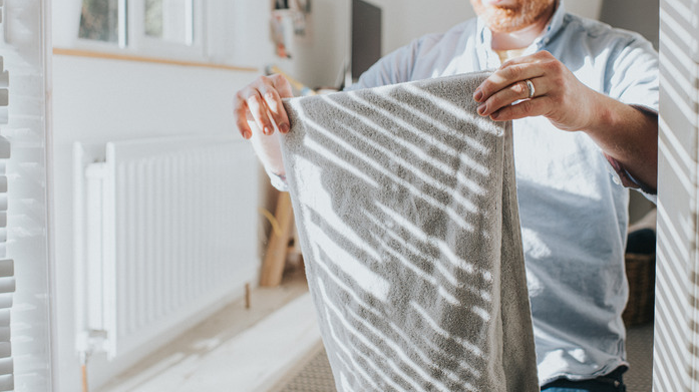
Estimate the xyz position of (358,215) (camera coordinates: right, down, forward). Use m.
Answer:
(0.01, 0.03, 0.85)

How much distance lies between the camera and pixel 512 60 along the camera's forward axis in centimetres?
72

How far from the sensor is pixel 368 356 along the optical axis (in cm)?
87

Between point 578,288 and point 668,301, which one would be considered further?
point 578,288

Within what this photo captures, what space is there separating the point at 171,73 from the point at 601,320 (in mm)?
1831

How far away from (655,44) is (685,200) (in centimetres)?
349

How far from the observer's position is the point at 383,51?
13.7ft

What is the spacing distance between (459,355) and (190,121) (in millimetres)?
1968

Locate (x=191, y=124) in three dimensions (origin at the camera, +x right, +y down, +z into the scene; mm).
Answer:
(-638, -287, 2558)

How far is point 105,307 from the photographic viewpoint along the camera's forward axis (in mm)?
1888

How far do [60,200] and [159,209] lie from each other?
32 cm

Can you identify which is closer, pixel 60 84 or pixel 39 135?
pixel 39 135

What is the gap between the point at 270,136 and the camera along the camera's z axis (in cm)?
102

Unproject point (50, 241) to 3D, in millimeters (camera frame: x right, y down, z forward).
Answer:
(-385, 58, 821)

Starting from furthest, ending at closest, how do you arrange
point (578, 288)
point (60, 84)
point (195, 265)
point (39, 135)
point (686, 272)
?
point (195, 265) → point (60, 84) → point (578, 288) → point (39, 135) → point (686, 272)

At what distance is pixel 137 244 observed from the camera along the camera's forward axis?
198cm

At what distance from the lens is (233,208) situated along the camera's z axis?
8.70 ft

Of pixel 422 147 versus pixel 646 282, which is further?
pixel 646 282

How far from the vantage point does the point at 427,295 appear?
2.70 ft

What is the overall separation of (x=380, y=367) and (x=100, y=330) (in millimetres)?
1310

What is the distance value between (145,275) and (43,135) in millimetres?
1304

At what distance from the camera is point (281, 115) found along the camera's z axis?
0.87m

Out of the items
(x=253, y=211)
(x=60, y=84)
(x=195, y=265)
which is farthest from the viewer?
(x=253, y=211)
